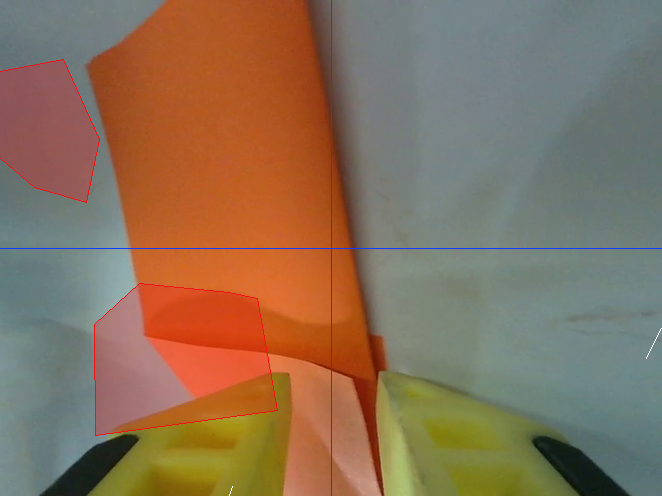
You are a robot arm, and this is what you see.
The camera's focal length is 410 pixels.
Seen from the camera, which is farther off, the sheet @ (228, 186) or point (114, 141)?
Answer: Point (114, 141)
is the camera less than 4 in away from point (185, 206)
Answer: No
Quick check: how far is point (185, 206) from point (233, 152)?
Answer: 1.1 in
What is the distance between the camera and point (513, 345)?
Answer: 3.4 in
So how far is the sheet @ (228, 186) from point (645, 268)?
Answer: 4.0 in
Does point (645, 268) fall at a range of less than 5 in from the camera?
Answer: Yes
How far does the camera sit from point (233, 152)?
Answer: 4.6 in
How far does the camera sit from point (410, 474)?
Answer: 2.3 in
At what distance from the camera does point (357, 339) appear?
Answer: 4.1 in
